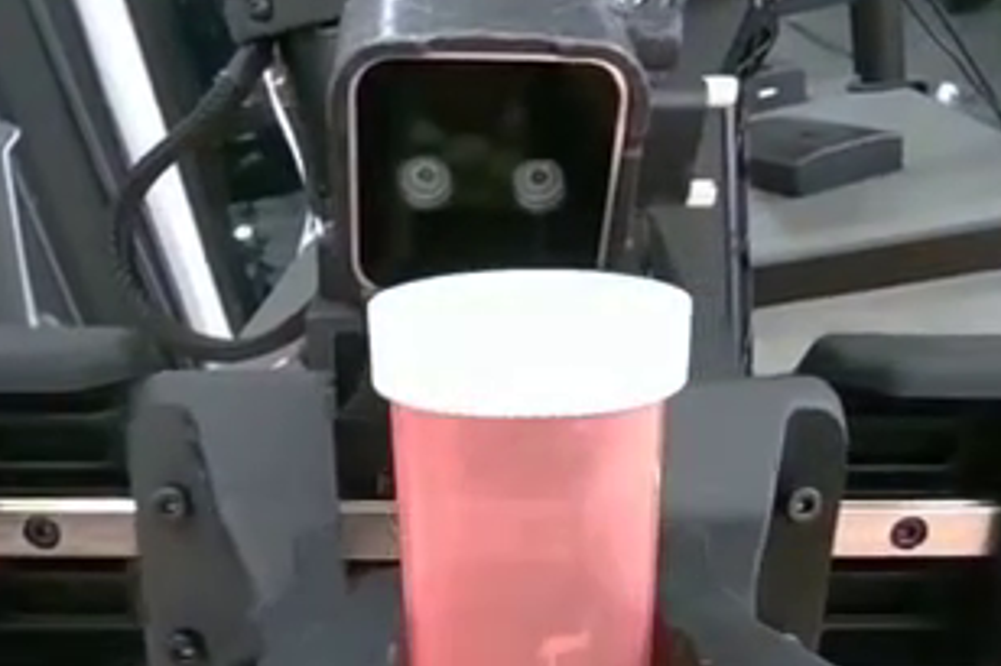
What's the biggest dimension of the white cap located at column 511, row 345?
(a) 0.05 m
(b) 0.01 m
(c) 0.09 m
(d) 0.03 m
d
